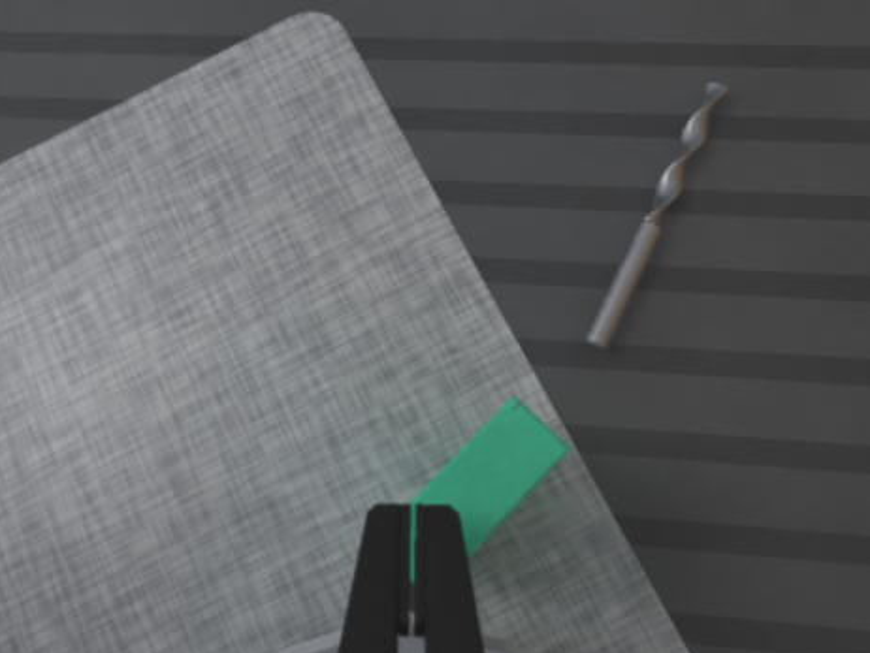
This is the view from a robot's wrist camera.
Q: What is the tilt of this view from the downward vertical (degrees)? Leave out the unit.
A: 12
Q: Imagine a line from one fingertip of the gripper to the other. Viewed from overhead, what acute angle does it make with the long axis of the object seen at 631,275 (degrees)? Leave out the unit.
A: 64
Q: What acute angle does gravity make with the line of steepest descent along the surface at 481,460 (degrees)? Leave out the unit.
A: 90
